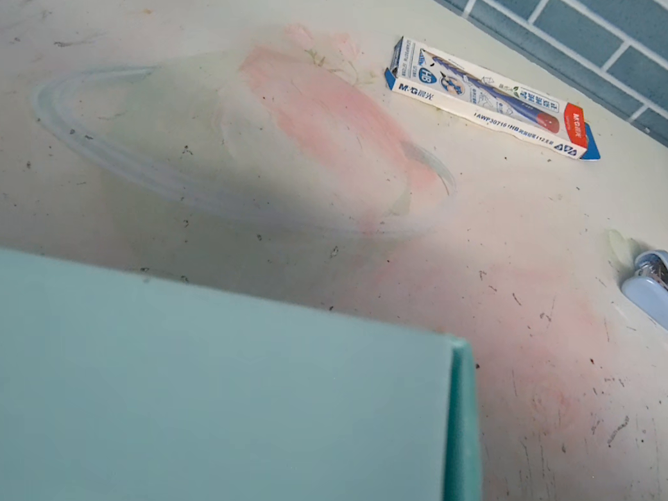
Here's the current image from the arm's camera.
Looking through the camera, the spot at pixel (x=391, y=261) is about 11.6 in away.
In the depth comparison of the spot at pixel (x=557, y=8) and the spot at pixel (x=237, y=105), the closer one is the spot at pixel (x=237, y=105).
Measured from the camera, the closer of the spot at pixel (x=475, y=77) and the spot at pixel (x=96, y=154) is the spot at pixel (x=96, y=154).
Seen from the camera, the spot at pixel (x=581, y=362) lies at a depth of 11.5 in.
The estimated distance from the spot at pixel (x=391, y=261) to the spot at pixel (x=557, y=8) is 12.5 in.
